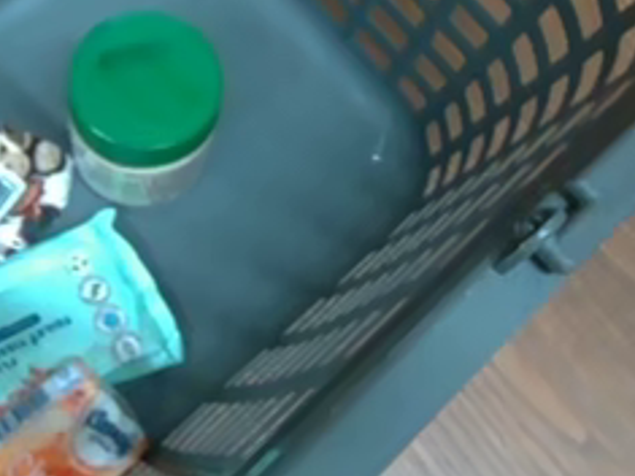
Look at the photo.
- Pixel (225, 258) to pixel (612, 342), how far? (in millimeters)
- approximately 230 mm
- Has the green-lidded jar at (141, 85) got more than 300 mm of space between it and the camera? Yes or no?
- yes
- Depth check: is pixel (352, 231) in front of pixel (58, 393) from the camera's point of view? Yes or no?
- no
